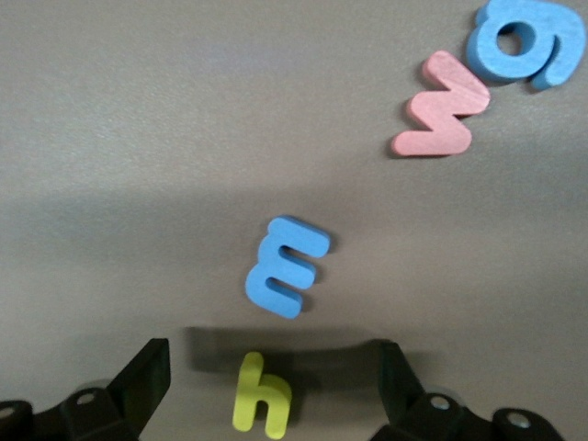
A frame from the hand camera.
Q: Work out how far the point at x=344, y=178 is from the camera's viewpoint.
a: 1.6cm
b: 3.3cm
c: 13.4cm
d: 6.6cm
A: c
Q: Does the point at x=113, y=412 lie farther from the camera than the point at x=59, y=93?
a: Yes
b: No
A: b
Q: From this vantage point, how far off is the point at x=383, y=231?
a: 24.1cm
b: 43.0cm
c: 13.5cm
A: c
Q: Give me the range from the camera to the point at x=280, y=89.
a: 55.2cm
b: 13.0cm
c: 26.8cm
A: b
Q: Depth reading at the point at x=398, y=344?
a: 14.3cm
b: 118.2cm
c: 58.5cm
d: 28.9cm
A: a
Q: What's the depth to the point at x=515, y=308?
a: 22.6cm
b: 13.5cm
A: b
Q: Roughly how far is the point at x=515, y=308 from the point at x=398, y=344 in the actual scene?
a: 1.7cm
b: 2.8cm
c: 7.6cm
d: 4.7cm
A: d
